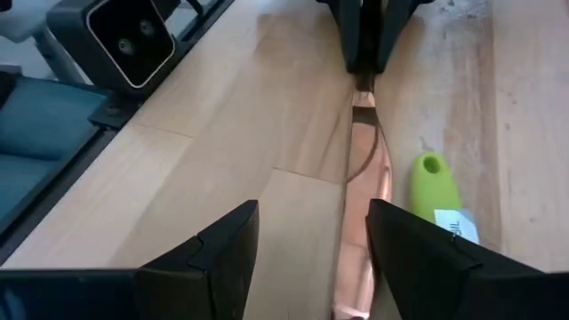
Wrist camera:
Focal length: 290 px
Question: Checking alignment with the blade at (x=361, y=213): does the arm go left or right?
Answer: right

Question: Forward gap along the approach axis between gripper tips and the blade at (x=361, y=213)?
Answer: about 0.7 centimeters

